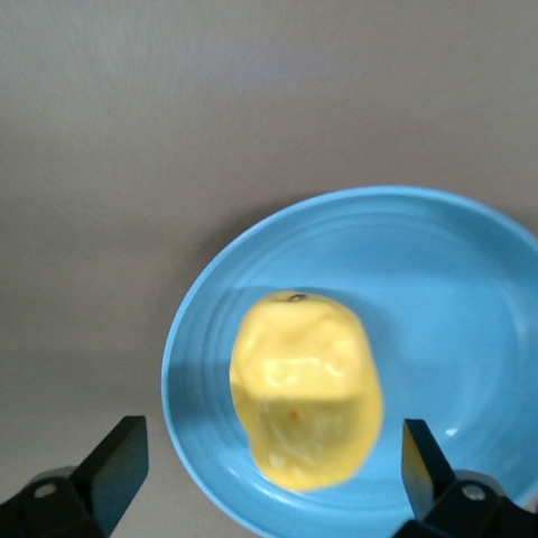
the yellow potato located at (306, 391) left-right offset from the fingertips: Right: 1.0 centimeters
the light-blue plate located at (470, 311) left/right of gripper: Right
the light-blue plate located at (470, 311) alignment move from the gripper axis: Right: 8.9 centimeters, up: 3.5 centimeters
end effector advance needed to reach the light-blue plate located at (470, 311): 4.7 centimeters
